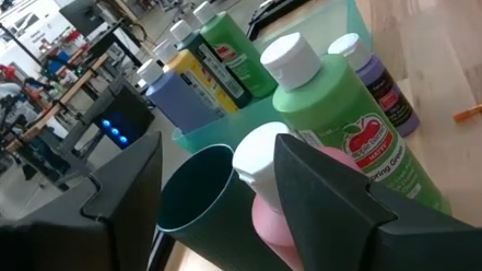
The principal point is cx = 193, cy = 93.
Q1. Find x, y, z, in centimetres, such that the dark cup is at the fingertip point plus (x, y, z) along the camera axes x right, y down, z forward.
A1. (-1.4, 7.2, 19.3)

